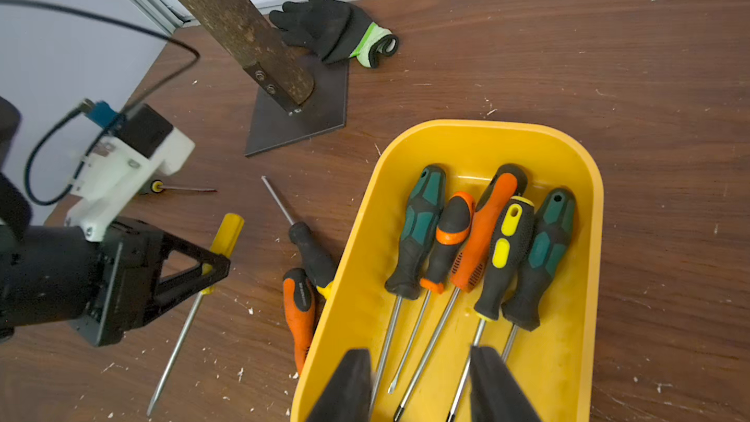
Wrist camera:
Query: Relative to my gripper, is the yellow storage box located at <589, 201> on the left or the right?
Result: right
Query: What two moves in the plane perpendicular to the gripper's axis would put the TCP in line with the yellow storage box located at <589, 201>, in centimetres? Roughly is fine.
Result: 12 right; 3 down
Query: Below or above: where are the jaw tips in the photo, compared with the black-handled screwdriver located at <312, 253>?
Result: below
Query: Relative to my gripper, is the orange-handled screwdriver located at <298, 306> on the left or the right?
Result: left
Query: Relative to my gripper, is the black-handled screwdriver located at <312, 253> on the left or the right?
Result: left
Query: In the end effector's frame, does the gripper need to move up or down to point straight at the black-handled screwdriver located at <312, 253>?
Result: down
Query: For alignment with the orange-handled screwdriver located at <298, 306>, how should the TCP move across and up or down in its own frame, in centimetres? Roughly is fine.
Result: 9 left; 15 down
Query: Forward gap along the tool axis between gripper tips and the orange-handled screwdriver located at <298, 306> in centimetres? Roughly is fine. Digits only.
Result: 16
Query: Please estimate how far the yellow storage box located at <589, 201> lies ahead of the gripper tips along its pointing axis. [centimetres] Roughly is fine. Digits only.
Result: 14
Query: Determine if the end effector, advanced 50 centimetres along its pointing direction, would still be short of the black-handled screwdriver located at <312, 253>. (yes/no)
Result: no
